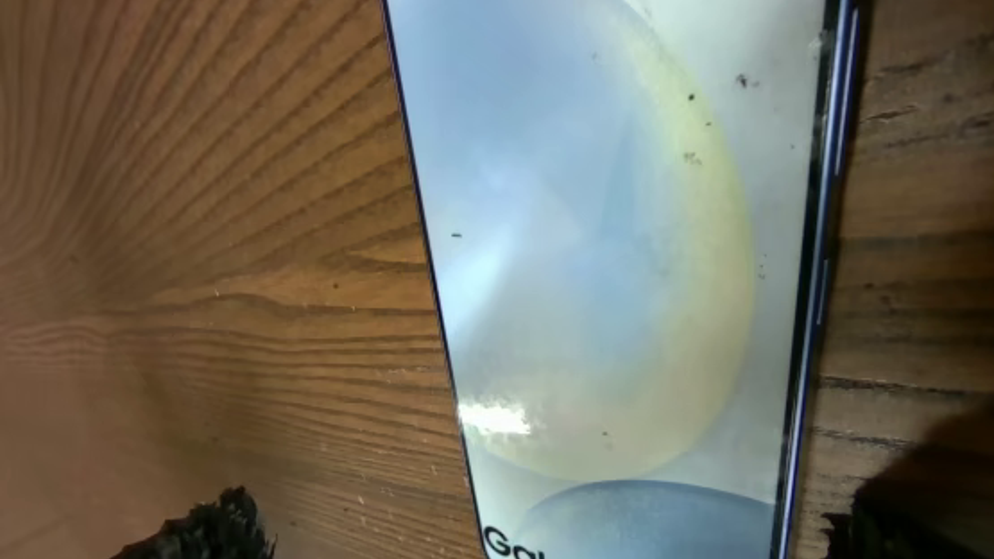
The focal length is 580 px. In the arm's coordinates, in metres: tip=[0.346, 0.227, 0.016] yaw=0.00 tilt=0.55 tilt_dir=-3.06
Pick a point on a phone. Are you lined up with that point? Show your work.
Phone: at (627, 126)
Going straight down, the gripper lands at: (624, 454)
Offset right in the image ≈ -0.002 m
Offset up in the image ≈ 0.060 m
Image right, in the arm's axes = (cos(yaw), sin(yaw)) = (cos(0.00), sin(0.00)) = (1.000, 0.000)
Image up, in the arm's axes = (-sin(yaw), cos(yaw)) = (0.000, 1.000)
Move = offset right × image right + offset up × image up = -0.002 × (1.000, 0.000) + 0.060 × (0.000, 1.000) = (-0.002, 0.060) m
Target = tip + move = (0.346, 0.227) + (-0.002, 0.060) = (0.344, 0.287) m
Distance to move = √((-0.002)² + 0.060²) = 0.060 m
Lined up (within 0.02 m)? 0.060 ≥ 0.02, so no
